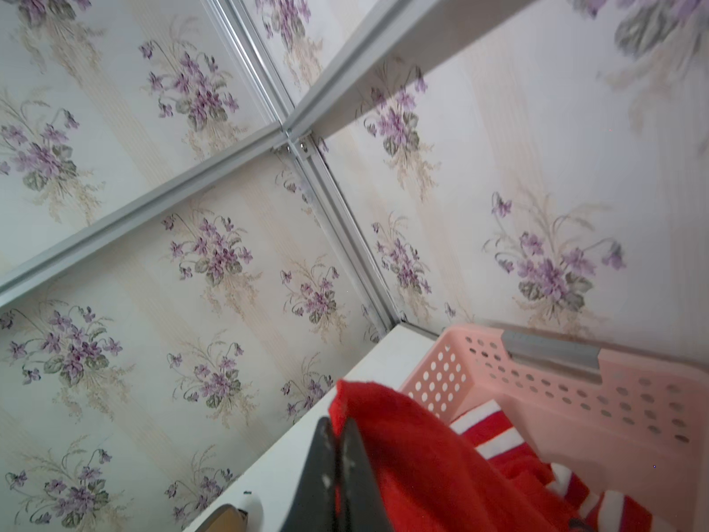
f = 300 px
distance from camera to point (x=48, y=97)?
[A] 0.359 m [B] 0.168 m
[A] 0.359 m
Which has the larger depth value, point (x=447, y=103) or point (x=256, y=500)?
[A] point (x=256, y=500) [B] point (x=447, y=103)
[A] point (x=256, y=500)
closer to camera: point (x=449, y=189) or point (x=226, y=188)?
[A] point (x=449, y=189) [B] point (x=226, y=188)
[A] point (x=449, y=189)
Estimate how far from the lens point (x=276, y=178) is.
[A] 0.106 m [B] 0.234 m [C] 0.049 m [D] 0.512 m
[D] 0.512 m
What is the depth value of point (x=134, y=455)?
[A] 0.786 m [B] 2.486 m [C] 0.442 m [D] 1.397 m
[C] 0.442 m
